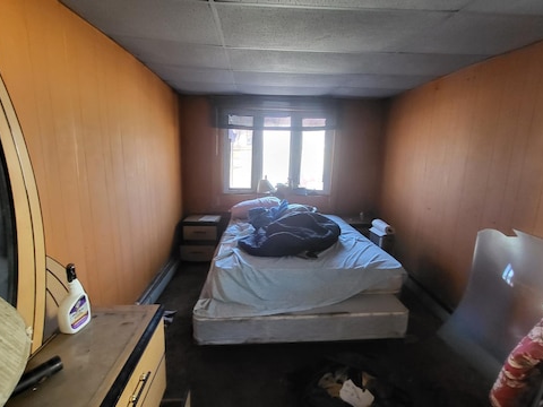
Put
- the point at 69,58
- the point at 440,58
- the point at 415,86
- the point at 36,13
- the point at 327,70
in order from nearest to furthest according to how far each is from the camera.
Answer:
the point at 36,13 → the point at 69,58 → the point at 440,58 → the point at 327,70 → the point at 415,86

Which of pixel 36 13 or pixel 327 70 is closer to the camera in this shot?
pixel 36 13

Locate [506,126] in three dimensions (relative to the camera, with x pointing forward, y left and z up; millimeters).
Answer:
(1959, -1603, 528)

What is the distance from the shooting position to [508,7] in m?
1.33

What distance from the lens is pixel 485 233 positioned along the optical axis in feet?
6.87

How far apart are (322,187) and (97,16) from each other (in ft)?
10.2

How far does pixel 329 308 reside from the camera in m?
2.07

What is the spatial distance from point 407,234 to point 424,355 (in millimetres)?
1450

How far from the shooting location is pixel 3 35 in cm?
114

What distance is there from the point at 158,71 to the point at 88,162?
4.50 ft

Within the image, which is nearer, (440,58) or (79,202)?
(79,202)

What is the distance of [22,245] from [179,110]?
3060 millimetres

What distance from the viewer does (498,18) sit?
145 cm

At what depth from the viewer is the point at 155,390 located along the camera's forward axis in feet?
3.92

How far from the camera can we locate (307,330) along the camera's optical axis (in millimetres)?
2020

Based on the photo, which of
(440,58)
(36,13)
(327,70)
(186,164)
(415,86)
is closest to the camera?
(36,13)

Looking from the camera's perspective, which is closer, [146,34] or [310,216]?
[146,34]

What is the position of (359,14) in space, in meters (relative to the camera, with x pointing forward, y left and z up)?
(1.45, -0.44, 0.94)

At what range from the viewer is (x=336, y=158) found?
3.96m

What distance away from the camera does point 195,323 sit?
1.96 m

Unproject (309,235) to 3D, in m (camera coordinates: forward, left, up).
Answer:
(2.41, -0.32, -0.27)

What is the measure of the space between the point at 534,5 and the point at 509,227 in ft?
4.26

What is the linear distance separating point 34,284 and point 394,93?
368cm
